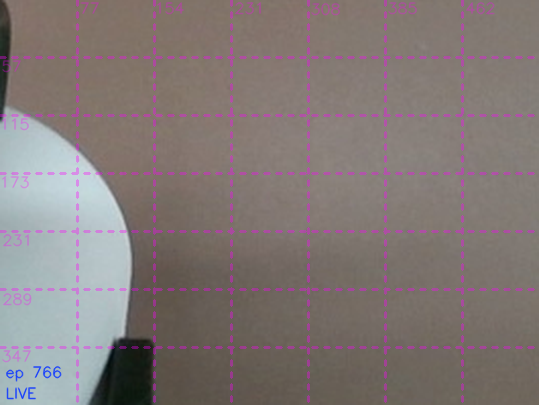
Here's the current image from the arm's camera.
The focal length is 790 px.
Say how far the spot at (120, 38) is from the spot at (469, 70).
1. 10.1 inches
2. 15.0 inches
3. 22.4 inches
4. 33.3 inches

1.

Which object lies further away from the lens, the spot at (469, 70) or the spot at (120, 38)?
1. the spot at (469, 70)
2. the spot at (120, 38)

1.

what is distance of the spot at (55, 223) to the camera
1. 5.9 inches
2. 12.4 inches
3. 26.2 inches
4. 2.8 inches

1.

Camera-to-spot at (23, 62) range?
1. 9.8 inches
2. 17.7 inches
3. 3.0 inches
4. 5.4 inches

2.

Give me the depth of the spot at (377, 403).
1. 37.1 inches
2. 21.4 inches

2.

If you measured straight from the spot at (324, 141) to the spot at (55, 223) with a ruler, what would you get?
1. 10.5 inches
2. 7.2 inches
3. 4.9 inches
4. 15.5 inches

4.

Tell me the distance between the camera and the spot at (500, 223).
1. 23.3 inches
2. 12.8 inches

1.

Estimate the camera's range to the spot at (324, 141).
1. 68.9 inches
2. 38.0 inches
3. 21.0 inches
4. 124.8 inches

3.

